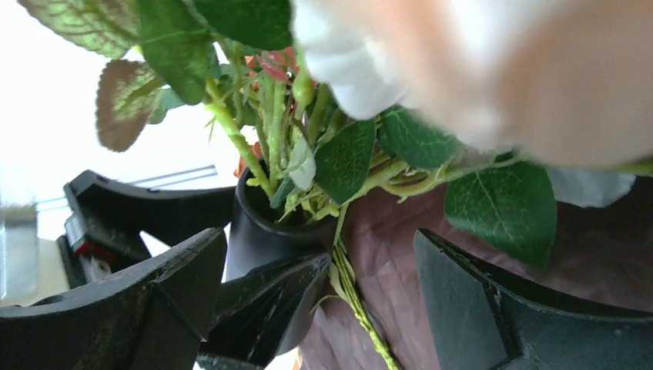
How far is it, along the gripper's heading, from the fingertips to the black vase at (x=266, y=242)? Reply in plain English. Ignoring sideways offset, the black vase at (x=266, y=242) is ahead of the fingertips along the tool axis by 28 mm.
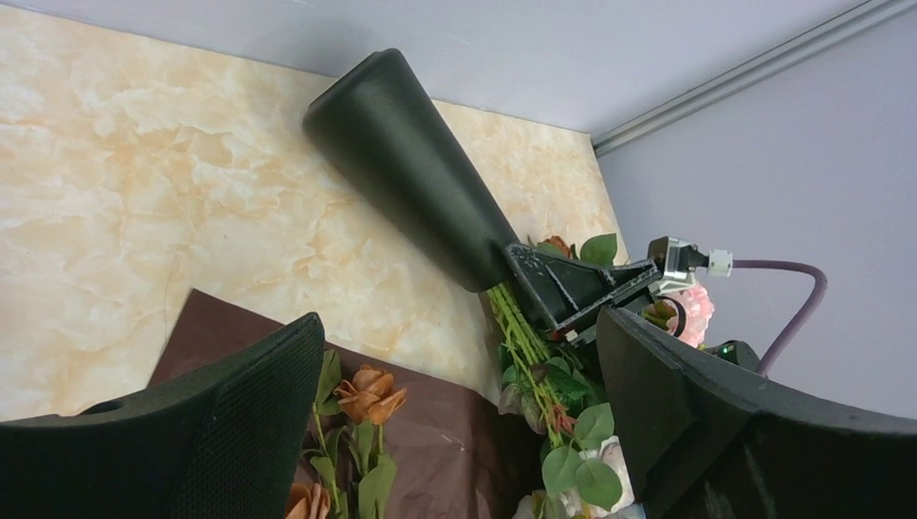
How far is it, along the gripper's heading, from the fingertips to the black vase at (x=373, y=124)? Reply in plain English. Ignoring sideways offset, the black vase is ahead of the fingertips along the tool axis by 212 mm.
